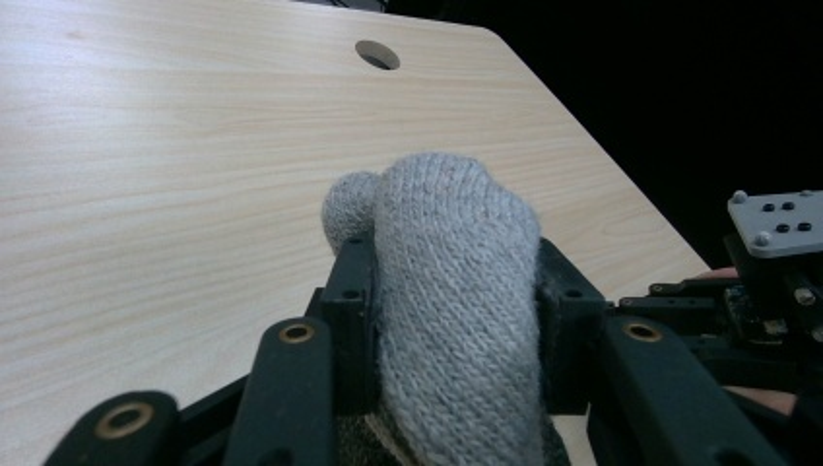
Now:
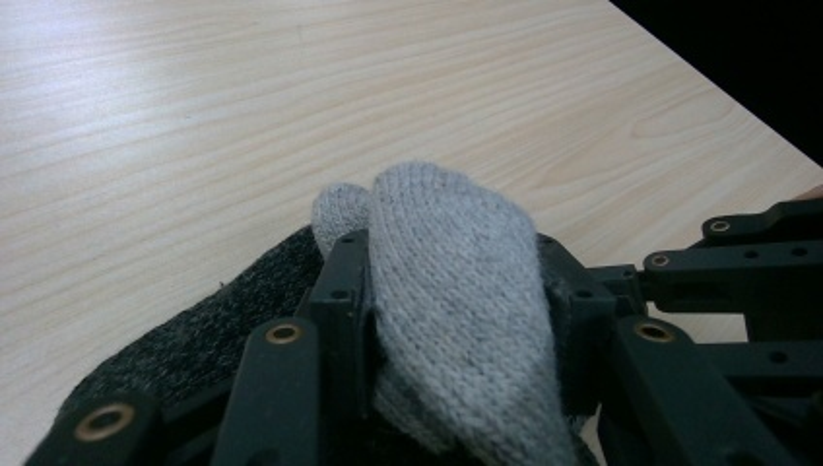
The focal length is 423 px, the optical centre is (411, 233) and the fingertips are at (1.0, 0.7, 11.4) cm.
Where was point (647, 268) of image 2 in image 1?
[620, 306]
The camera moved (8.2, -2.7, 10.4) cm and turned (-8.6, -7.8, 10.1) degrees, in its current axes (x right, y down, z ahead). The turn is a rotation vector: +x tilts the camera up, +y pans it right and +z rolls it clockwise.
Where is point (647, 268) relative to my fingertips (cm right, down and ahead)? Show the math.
Match in image 1: (620, 306)
Lens distortion: small
Corrected for the turn = (620, 306) rotated by (8.6, 7.8, -10.1) degrees = (700, 200)
Shift in y = 200 - 268 = -68 px
Pixels from centre = 200 - 233 = -33 px
Depth = (focal length * move down - pixels from centre * move ahead) / shift = (423 * (-2.7) - (-33) * 10.4) / (-68) = (-1142.1 - (-343.2)) / (-68) = -798.9 / (-68) = 11.7 cm
Right of the camera = (x - centre x) * depth / focal length = (647 - 411) * 11.7 / 423 = 6.5 cm
Down from the camera = (y - centre y) * depth / focal length = (268 - 233) * 11.7 / 423 = 1.0 cm
From the fingertips = (right, down, depth) - fingertips = (6.5, 1.0, 11.7) - (1.0, 0.7, 11.4) = (5.5, 0.3, 0.3) cm
Between the fingers? no
